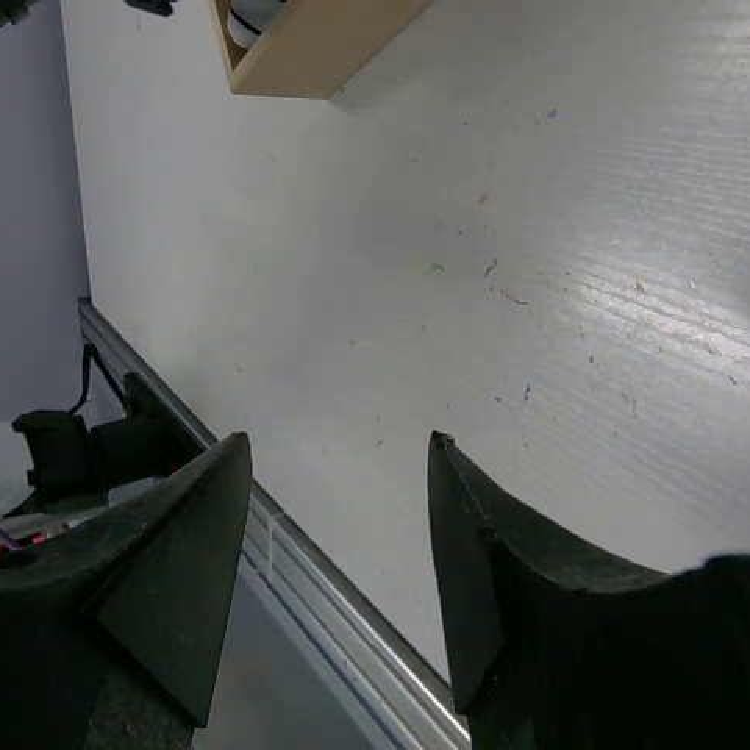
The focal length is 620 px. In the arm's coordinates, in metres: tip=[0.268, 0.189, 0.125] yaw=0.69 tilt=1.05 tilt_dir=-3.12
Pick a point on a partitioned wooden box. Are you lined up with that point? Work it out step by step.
Partitioned wooden box: pixel (317, 42)
Going straight down, the gripper lands at: (614, 364)
Error right in the picture ~ -0.131 m
Error up in the picture ~ 0.117 m
Picture right, in the arm's axes = (cos(yaw), sin(yaw)) = (cos(0.69), sin(0.69)) = (0.771, 0.637)
Picture up, in the arm's axes = (-sin(yaw), cos(yaw)) = (-0.637, 0.771)
Move = error right * picture right + error up * picture up = -0.131 * (0.771, 0.637) + 0.117 * (-0.637, 0.771) = (-0.176, 0.007) m
Target = tip + move = (0.268, 0.189) + (-0.176, 0.007) = (0.092, 0.196) m
Distance to move = sqrt((-0.176)**2 + 0.007**2) = 0.176 m
Lined up (within 0.02 m)? 0.176 >= 0.02, so no
